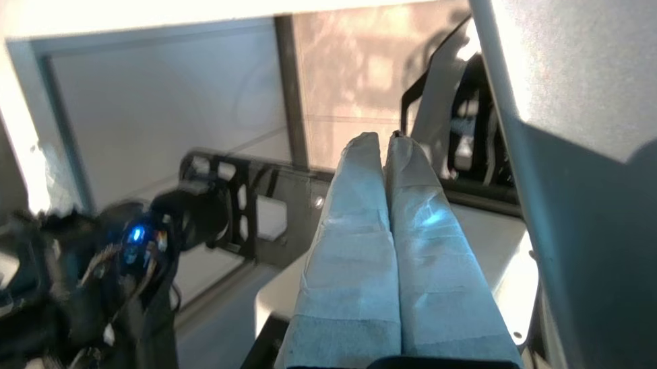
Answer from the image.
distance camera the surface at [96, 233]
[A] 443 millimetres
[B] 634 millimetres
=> [A] 443 millimetres
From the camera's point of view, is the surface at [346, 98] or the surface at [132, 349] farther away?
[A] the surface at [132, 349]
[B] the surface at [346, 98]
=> [B] the surface at [346, 98]
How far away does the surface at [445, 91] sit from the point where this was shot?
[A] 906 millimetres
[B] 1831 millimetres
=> [A] 906 millimetres
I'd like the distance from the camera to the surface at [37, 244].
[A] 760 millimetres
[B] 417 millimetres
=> [B] 417 millimetres
